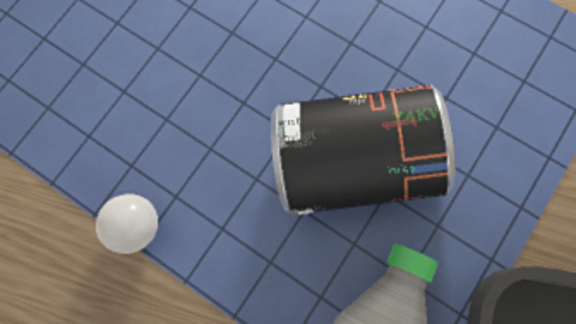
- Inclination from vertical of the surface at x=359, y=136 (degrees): 90
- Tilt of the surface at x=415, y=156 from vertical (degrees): 64
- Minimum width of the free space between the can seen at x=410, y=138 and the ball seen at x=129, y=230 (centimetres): 9
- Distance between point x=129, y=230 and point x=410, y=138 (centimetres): 19
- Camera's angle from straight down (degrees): 14
